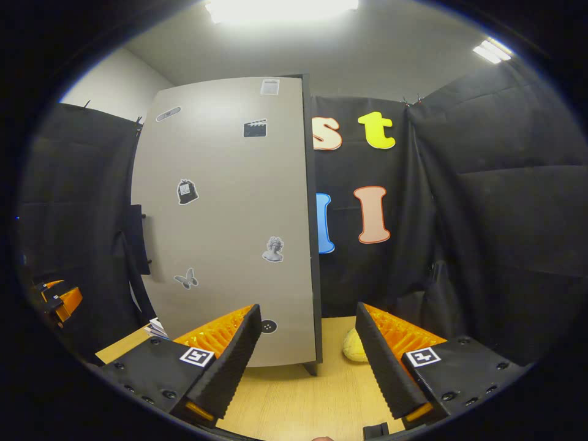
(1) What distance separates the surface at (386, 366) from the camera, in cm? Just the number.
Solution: 6.6
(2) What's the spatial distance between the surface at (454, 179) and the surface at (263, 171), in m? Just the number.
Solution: 0.796
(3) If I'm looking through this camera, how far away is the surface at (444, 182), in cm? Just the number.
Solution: 69.5
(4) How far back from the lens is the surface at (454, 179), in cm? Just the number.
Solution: 62.0
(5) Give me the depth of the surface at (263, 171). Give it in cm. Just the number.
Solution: 34.6
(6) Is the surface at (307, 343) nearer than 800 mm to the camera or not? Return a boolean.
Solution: True
